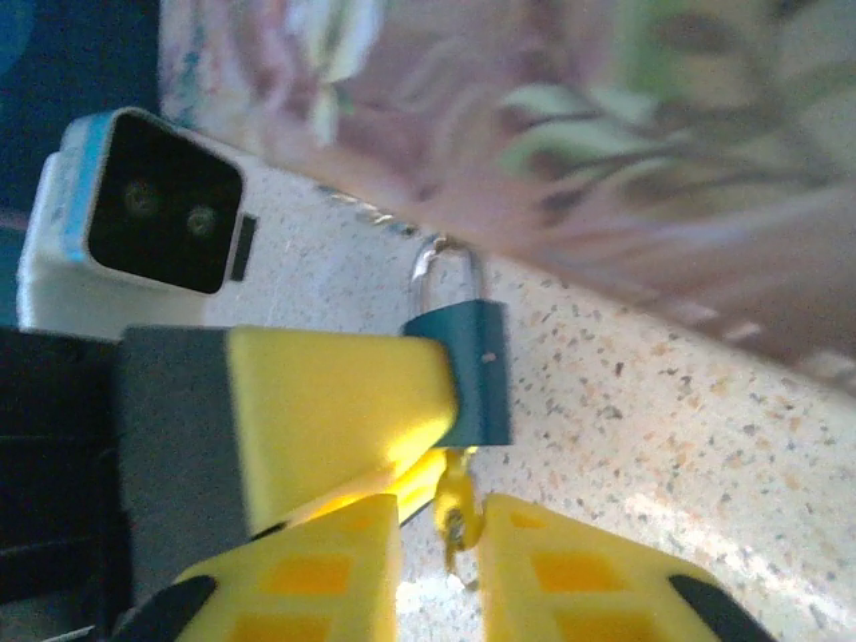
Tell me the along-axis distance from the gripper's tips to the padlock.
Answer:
Roughly 1.8 centimetres.
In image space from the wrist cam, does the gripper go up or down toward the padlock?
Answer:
Up.
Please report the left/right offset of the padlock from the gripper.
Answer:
0.6 centimetres to the right.
